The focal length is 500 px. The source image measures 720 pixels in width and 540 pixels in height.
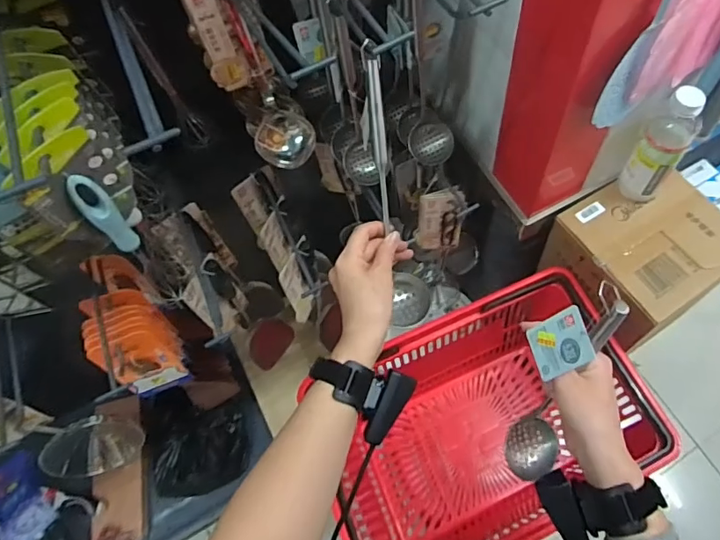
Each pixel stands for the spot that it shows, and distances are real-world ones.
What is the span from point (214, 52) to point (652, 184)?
0.619 metres

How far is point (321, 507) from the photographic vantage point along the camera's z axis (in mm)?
441

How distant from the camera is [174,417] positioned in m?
1.328

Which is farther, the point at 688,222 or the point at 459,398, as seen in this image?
the point at 459,398

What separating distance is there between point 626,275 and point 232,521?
57.6 centimetres

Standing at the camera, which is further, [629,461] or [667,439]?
[667,439]

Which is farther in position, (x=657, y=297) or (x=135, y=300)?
(x=135, y=300)

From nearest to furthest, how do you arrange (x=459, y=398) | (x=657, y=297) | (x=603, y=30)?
(x=603, y=30) → (x=657, y=297) → (x=459, y=398)

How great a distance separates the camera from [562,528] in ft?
1.431

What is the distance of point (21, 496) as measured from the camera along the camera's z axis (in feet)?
4.400

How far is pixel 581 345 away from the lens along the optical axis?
40.8cm

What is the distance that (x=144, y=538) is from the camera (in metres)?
1.273

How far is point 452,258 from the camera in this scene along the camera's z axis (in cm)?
100.6

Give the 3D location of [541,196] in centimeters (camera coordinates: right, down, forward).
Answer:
(28.8, -11.6, 73.2)

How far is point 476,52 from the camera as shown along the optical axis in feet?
2.089

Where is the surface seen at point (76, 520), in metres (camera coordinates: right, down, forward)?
(-0.603, 0.539, 1.269)

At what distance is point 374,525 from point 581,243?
1.822 ft

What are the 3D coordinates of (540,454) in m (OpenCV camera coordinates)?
(0.210, 0.209, 0.563)

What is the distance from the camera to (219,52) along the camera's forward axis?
575 mm

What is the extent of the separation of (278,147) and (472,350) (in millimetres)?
531

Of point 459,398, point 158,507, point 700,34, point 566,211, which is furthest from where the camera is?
point 158,507

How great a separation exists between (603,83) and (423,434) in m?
0.720

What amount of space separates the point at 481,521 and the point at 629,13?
31.32 inches
